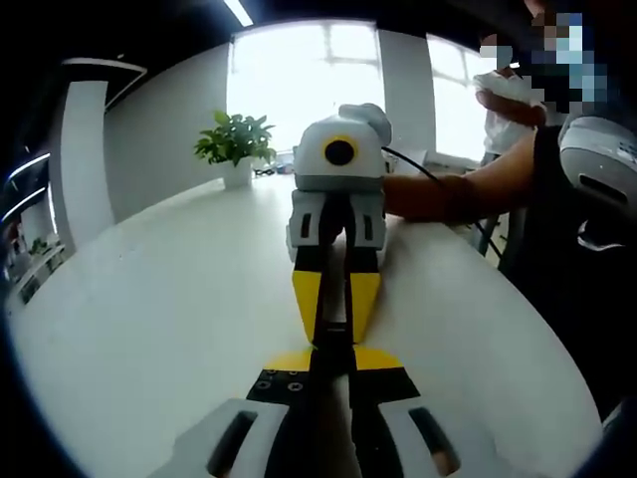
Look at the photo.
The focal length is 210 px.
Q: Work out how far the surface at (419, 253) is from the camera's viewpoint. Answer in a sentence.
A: The depth of the surface at (419, 253) is 24.1 centimeters.
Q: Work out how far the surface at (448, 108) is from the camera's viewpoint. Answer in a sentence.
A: The depth of the surface at (448, 108) is 180.8 centimeters.
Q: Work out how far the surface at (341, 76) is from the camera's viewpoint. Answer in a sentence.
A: The depth of the surface at (341, 76) is 173.6 centimeters.
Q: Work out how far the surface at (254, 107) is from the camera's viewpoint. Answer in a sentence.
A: The depth of the surface at (254, 107) is 186.4 centimeters.
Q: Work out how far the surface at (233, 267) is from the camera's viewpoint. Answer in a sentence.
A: The depth of the surface at (233, 267) is 23.1 centimeters.
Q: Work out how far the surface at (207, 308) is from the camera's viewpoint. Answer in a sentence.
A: The depth of the surface at (207, 308) is 16.8 centimeters.
